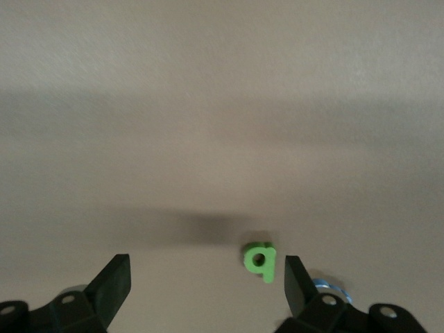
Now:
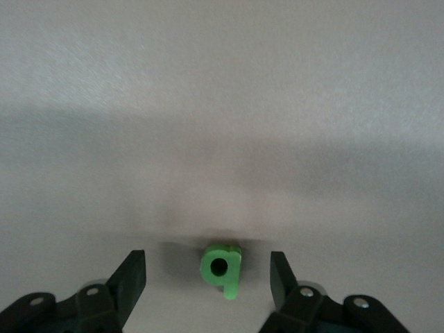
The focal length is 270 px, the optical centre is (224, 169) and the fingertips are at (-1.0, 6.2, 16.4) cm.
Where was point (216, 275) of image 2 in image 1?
[257, 265]
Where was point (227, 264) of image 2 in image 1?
[265, 257]
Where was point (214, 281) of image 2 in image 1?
[255, 270]
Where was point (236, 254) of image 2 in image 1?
[271, 249]
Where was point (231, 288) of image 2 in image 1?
[269, 274]
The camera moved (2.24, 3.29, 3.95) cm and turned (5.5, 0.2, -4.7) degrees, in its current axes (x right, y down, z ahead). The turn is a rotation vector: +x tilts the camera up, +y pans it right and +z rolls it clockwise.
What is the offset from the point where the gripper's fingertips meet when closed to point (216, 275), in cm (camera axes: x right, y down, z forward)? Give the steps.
Same point in image 1: (257, 265)
Lens distortion: small
Without the rotation = (257, 265) rotated by (-5.5, -0.2, 4.7) degrees = (248, 298)
Shift in x = 248 - 216 = 32 px
Pixels from centre = 248 - 224 = 24 px
Depth = (focal length * move right - pixels from centre * move ahead) / shift = (270 * 2.24 - 24 * 3.95) / 32 = (604.8 - 94.8) / 32 = 510 / 32 = 15.9 cm
Right of the camera = (x - centre x) * depth / focal length = (216 - 224) * 15.9 / 270 = -0.5 cm
Down from the camera = (y - centre y) * depth / focal length = (275 - 169) * 15.9 / 270 = 6.2 cm
From the fingertips = (right, down, depth) - fingertips = (-0.5, 6.2, 15.9) - (-1.0, 6.2, 16.4) = (0.5, 0.0, -0.5) cm
Is that point where the fingertips would close? yes
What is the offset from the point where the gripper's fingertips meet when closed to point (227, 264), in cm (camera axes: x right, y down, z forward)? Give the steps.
Same point in image 1: (265, 257)
Lens distortion: small
Without the rotation = (265, 257) rotated by (-5.5, -0.2, 4.7) degrees = (257, 290)
Shift in x = 257 - 227 = 30 px
Pixels from centre = 257 - 224 = 33 px
Depth = (focal length * move right - pixels from centre * move ahead) / shift = (270 * 2.24 - 33 * 3.95) / 30 = (604.8 - 130.35) / 30 = 474.45 / 30 = 15.8 cm
Right of the camera = (x - centre x) * depth / focal length = (227 - 224) * 15.8 / 270 = 0.2 cm
Down from the camera = (y - centre y) * depth / focal length = (264 - 169) * 15.8 / 270 = 5.6 cm
From the fingertips = (right, down, depth) - fingertips = (0.2, 5.6, 15.8) - (-1.0, 6.2, 16.4) = (1.2, -0.6, -0.6) cm
Is that point where the fingertips would close? yes
